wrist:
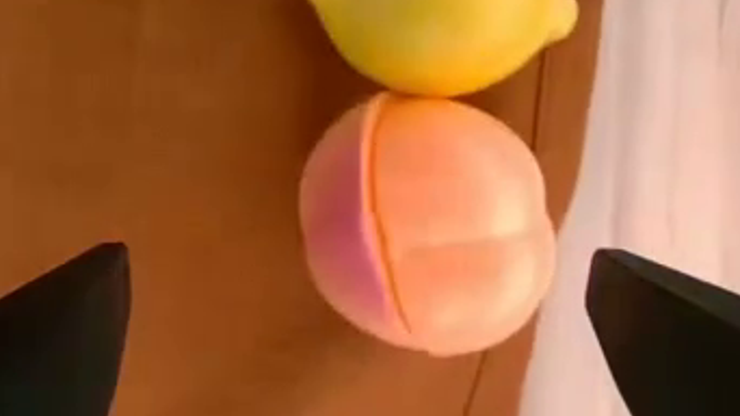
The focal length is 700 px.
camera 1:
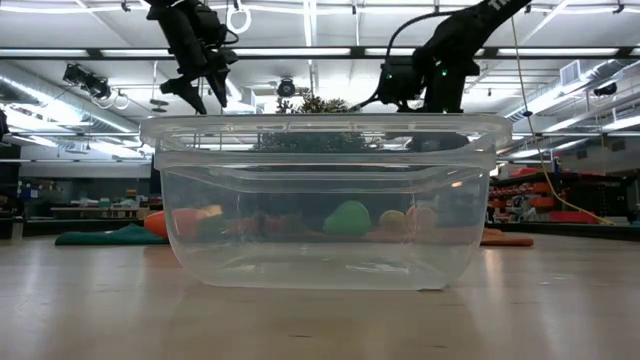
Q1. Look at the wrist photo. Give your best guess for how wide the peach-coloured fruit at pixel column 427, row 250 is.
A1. I'd estimate 0.053 meters.

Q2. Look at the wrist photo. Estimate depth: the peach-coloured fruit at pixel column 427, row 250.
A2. Somewhere near 0.134 meters.

